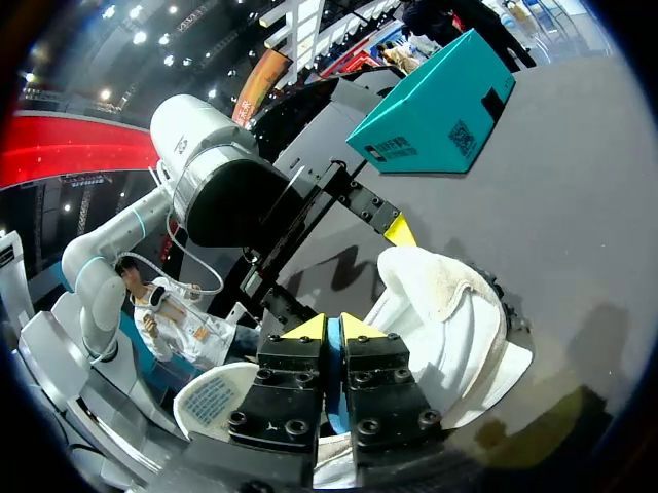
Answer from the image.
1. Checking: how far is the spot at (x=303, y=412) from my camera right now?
It's about 2.0in away.
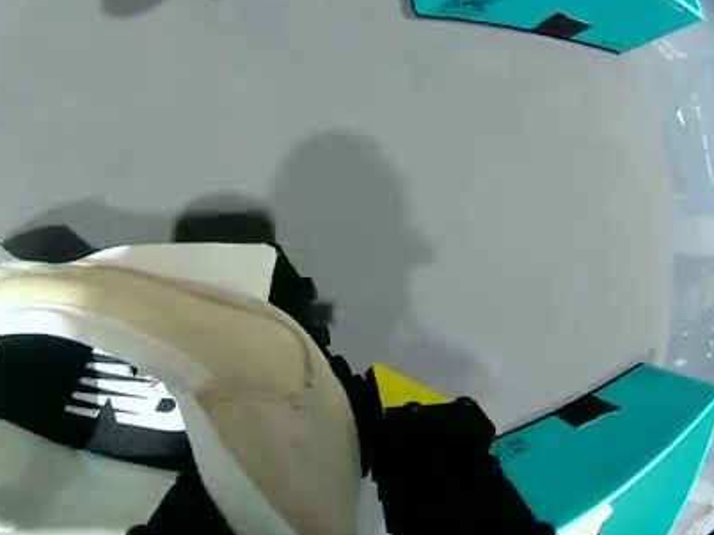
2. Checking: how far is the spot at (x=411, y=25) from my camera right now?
It's about 10.6in away.
